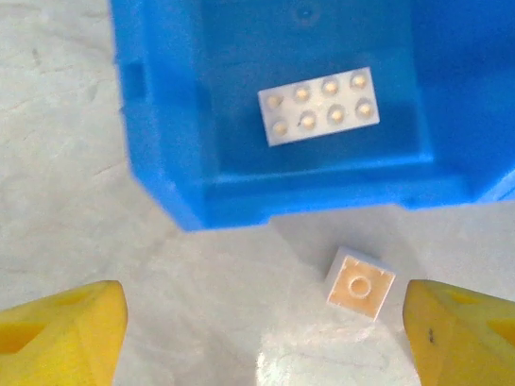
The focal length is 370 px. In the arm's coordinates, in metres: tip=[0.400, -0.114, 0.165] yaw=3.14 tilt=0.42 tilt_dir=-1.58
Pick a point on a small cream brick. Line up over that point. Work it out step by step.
Small cream brick: at (361, 285)
Spot straight below the gripper: (262, 226)
Gap right in the image ≈ 0.058 m
Gap up in the image ≈ -0.044 m
Image right, in the arm's axes = (cos(yaw), sin(yaw)) = (cos(3.14), sin(3.14)) = (-1.000, 0.002)
Image up, in the arm's axes = (-sin(yaw), cos(yaw)) = (-0.002, -1.000)
Move = gap right · image right + gap up · image up = 0.058 · (-1.000, 0.002) + (-0.044) · (-0.002, -1.000) = (-0.058, 0.044) m
New position = tip + move = (0.400, -0.114) + (-0.058, 0.044) = (0.342, -0.070) m
Length of the move = √((-0.058)² + 0.044²) = 0.073 m
Lined up before the move (within 0.02 m)? 0.073 ≥ 0.02, so no
